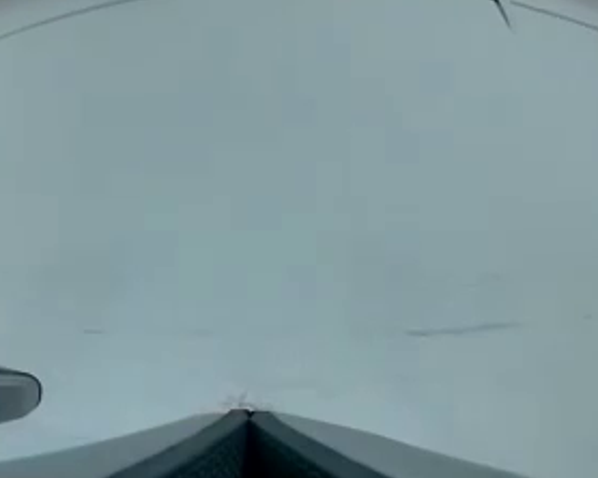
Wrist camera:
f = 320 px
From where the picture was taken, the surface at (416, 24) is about 0.86 m away.
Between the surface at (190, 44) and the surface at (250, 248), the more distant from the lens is the surface at (190, 44).
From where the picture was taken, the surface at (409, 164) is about 0.74 m away.
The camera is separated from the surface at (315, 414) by 0.60 m.
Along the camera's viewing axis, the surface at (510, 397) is 0.62 m out.
